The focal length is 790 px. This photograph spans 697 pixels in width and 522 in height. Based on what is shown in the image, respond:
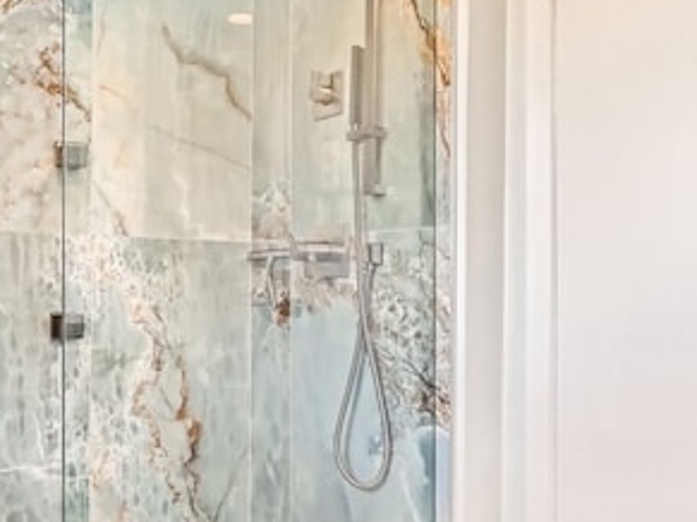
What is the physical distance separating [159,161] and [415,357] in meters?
0.86

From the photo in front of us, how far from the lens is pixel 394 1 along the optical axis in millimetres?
1886

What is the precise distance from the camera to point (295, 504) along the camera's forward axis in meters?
2.04

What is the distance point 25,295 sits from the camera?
6.26 feet

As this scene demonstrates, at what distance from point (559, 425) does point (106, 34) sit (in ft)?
4.73

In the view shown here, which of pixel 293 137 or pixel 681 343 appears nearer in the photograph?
pixel 681 343

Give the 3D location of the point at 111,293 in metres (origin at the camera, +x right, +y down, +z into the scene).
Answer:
(-0.63, 0.09, 2.02)

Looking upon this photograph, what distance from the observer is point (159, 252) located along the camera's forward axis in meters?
2.08

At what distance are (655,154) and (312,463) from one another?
1091 mm

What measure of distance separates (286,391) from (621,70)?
111 centimetres

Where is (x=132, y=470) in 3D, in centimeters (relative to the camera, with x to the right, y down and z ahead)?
(-58, 56, 205)

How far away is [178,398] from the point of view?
2110mm

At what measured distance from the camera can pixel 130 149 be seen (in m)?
2.03

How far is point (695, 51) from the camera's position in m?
1.51

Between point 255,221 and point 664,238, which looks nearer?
point 664,238

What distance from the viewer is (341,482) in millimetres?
1946

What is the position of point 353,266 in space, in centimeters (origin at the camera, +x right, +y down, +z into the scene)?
(1, 2, 194)

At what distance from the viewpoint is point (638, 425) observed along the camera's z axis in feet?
5.17

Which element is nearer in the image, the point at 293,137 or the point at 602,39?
the point at 602,39

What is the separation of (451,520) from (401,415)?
257mm

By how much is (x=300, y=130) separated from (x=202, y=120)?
0.28 metres
